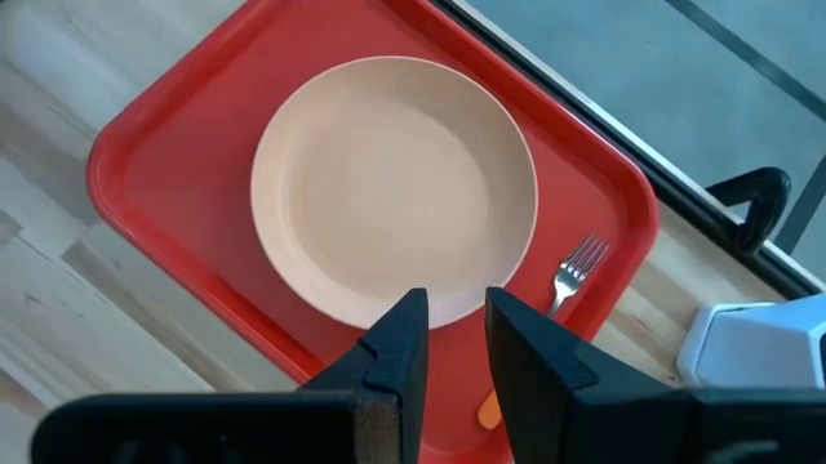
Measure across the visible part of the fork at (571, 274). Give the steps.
True span ≈ 7.9 cm
Edges: (553, 299), (598, 237)
Span in pixels = sqrt((598 - 553)^2 + (299 - 237)^2) = 77 px
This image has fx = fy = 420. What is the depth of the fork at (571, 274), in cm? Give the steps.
Distance from the camera = focal length * true span / span in pixels = 420 * 7.9 / 77 = 43.1 cm
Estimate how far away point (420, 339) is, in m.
0.077
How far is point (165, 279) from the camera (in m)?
0.365
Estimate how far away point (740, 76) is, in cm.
151.9
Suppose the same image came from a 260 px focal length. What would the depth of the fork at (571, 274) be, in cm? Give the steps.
Distance from the camera = focal length * true span / span in pixels = 260 * 7.9 / 77 = 26.7 cm
